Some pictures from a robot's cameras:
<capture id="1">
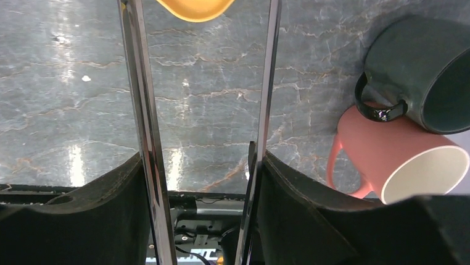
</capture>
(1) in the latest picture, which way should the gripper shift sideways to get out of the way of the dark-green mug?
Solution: Left.
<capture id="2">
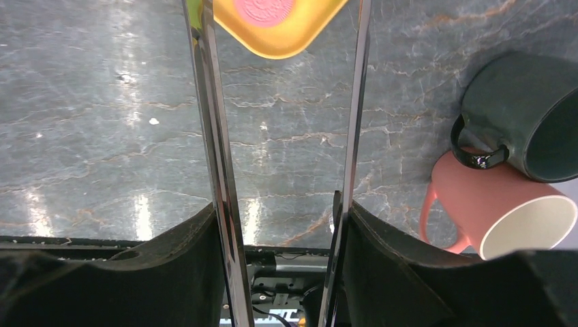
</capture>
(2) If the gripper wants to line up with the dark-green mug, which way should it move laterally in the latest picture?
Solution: Right.
